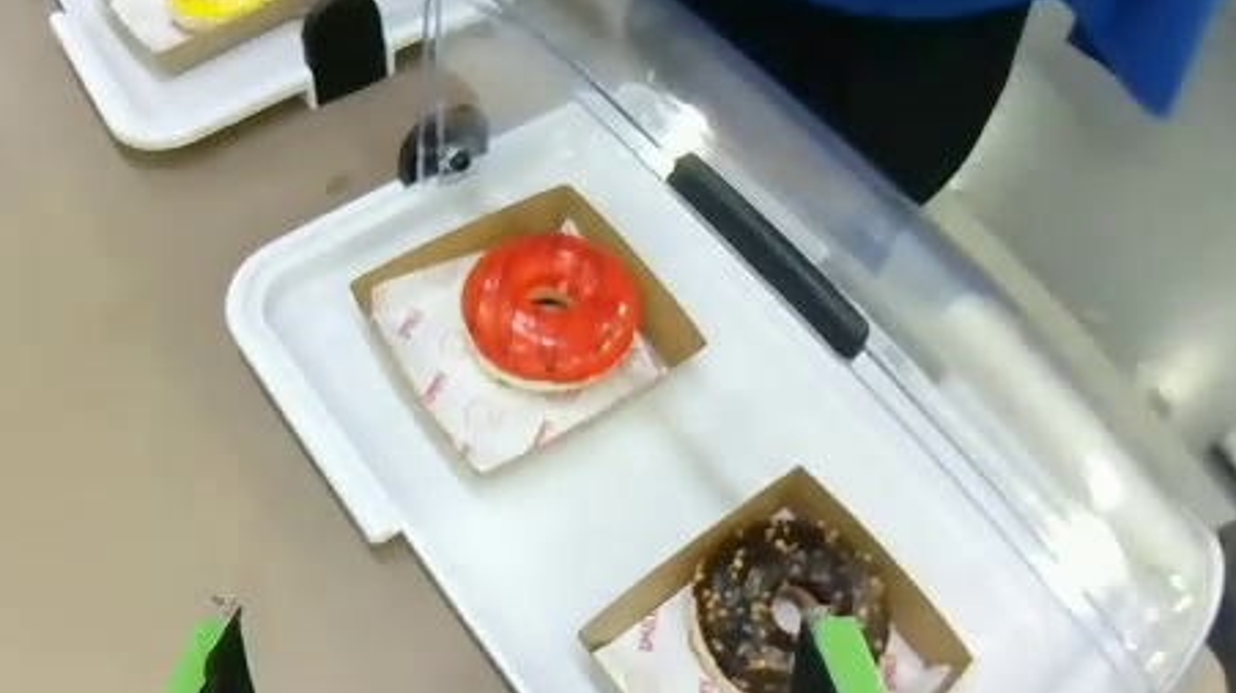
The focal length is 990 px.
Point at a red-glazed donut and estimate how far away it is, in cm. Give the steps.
Location: (552, 305)
Edges: (464, 310), (639, 310)
Span in the image = 639 − 464 = 175 px
Physical span ≈ 9.0 cm
Depth = focal length × physical span ÷ span in the image = 990 × 9.0 ÷ 175 = 50.9 cm
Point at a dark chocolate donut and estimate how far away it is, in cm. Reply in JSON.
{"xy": [771, 562], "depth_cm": 43.6}
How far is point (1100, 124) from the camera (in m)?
2.03
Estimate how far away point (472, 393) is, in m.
0.51
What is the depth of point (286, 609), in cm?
45.4
